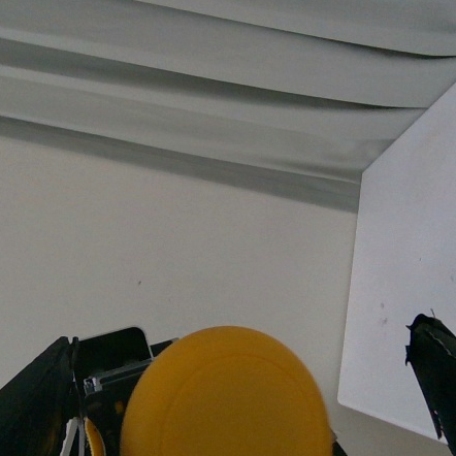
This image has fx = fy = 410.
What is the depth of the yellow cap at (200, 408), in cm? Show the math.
Real span: about 3.7 cm
Edge pixels: (127, 408), (324, 408)
Span in pixels = 324 - 127 = 197 px
Depth = focal length * real span / span in pixels = 410 * 3.7 / 197 = 7.7 cm
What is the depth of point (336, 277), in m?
0.84
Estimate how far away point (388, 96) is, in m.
0.60
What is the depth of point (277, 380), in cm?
7.3
